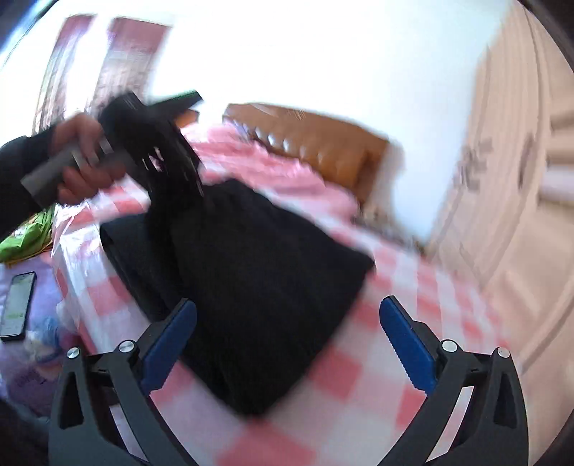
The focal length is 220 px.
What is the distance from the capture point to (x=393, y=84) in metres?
1.341

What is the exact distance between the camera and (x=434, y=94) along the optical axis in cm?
119.5

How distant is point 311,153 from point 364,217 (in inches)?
26.42

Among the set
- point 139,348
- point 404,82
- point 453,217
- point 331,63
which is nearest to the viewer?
point 139,348

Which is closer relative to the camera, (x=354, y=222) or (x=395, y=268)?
(x=395, y=268)

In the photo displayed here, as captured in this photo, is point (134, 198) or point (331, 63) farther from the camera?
point (331, 63)

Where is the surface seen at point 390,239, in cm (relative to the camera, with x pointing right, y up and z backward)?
(66.6, 0.0, -135.2)

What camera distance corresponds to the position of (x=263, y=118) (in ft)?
6.209

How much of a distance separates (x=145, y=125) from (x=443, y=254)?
1301 millimetres

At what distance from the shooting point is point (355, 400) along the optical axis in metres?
0.167

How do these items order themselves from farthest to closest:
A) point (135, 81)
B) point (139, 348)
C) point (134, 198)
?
point (135, 81), point (134, 198), point (139, 348)

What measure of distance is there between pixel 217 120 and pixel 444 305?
2721 millimetres

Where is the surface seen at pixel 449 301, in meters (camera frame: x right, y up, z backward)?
(0.342, -0.133, -0.370)

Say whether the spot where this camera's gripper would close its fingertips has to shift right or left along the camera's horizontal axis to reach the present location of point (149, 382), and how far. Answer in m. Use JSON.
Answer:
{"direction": "left", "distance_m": 0.050}

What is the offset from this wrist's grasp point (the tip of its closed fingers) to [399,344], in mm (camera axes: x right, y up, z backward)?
(48, -11, 47)

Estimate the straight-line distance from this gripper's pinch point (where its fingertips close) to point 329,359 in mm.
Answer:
129

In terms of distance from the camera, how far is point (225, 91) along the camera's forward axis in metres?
2.126

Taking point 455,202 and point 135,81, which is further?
point 135,81

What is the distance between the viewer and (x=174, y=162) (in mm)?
202

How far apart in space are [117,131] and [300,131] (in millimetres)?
1820

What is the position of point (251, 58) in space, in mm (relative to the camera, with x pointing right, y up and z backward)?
(-413, 2010, -1848)

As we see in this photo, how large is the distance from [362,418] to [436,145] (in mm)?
1826

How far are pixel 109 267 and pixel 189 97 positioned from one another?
0.827 feet

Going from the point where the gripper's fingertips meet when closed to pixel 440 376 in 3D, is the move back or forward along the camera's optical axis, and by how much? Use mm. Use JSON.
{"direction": "back", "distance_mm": 82}

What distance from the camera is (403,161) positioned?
4.958ft

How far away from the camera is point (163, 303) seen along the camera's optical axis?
0.191m

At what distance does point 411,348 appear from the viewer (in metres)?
0.072
